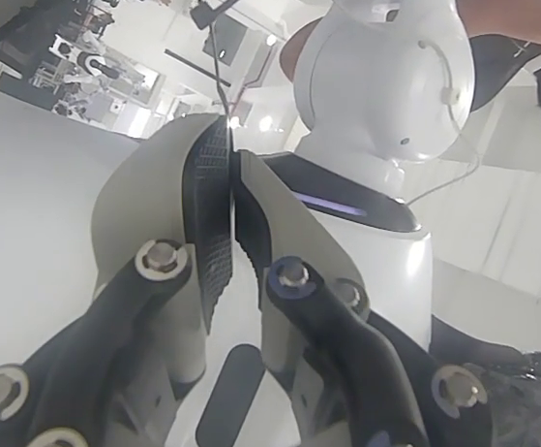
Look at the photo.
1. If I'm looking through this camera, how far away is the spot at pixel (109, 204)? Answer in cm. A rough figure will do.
9cm
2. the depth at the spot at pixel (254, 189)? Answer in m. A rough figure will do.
0.11m
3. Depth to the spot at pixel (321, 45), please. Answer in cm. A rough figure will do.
37cm
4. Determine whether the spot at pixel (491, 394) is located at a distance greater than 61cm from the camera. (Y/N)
N
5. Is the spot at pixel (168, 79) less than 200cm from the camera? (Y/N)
N
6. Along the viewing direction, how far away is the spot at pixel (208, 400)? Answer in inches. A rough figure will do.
11in
